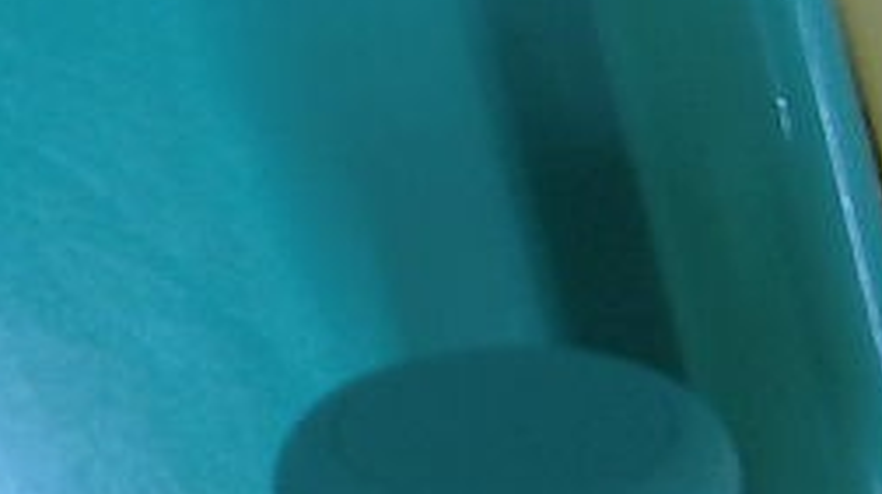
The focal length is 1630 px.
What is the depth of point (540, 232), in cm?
19.6
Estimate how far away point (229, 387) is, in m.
0.197
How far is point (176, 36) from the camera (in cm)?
19.4
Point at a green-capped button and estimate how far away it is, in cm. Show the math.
Location: (509, 485)
Opposite edges: (274, 486), (740, 486)
Apparent span = 740 − 274 = 466 px
True span ≈ 4.0 cm
Depth = focal length × true span / apparent span = 1630 × 4.0 / 466 = 14.0 cm
